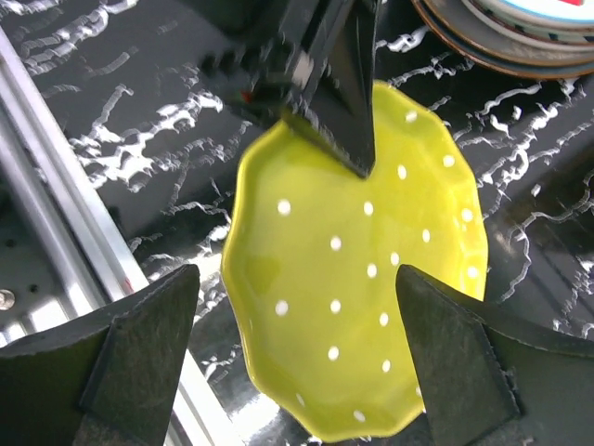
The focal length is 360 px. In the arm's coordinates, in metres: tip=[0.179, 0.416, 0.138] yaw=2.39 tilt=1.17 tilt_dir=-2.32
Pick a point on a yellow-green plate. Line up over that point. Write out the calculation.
Yellow-green plate: at (320, 239)
Spot straight below the gripper: (298, 286)
Gap right in the image ≈ 0.012 m
Gap up in the image ≈ 0.025 m
Image right, in the arm's axes = (cos(yaw), sin(yaw)) = (cos(2.39), sin(2.39)) = (-0.731, 0.683)
Image up, in the arm's axes = (-sin(yaw), cos(yaw)) = (-0.683, -0.731)
Move = gap right × image right + gap up × image up = 0.012 × (-0.731, 0.683) + 0.025 × (-0.683, -0.731) = (-0.026, -0.010) m
Target = tip + move = (0.179, 0.416) + (-0.026, -0.010) = (0.153, 0.406) m
Distance to move = √((-0.026)² + (-0.010)²) = 0.028 m
Lined up already (within 0.02 m)? 0.028 ≥ 0.02, so no
